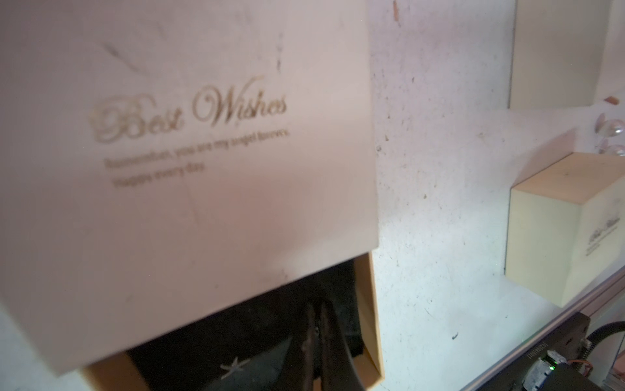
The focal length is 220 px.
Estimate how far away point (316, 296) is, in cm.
10.2
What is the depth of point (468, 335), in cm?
18.9
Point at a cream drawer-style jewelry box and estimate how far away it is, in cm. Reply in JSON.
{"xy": [565, 225], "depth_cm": 13.9}
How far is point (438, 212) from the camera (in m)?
0.137
